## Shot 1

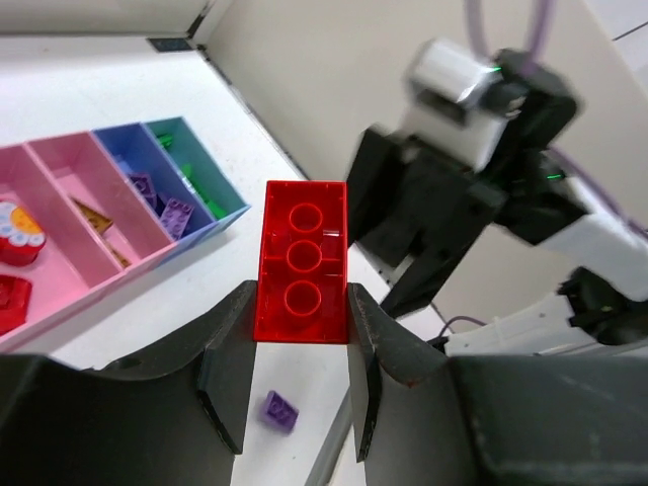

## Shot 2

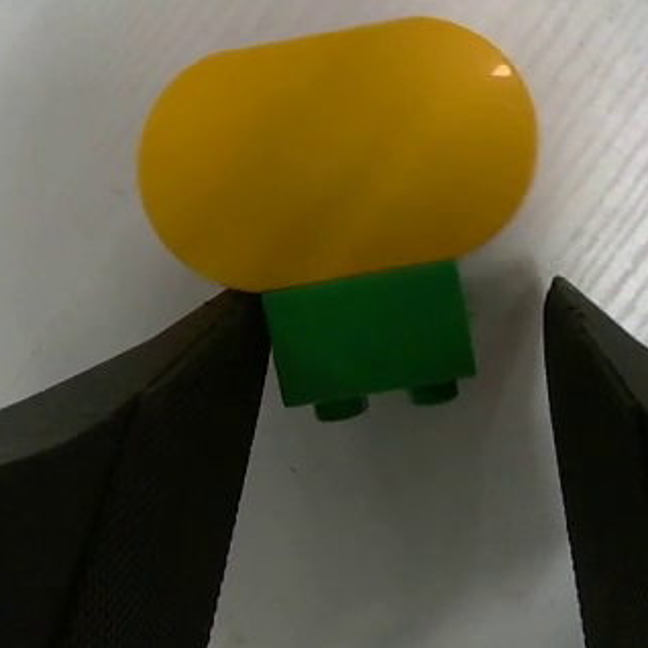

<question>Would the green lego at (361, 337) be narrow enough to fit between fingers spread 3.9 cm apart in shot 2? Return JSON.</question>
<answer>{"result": true}</answer>
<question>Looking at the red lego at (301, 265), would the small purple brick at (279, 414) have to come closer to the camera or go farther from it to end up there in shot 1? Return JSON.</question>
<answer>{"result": "closer"}</answer>
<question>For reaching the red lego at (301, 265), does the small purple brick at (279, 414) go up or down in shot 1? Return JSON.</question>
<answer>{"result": "up"}</answer>
